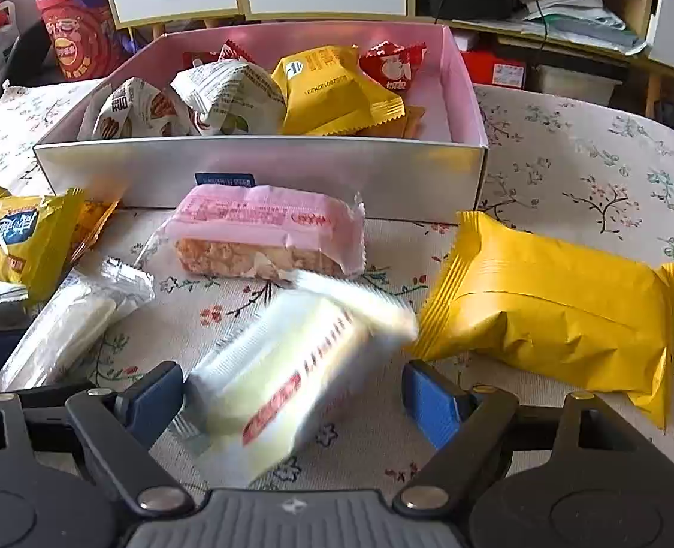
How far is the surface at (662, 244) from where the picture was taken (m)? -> Depth: 0.21 m.
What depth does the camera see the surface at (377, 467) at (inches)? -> About 6 in.
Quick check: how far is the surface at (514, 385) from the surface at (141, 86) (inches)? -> They're about 10 in apart.
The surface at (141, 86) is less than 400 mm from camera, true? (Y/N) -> Y
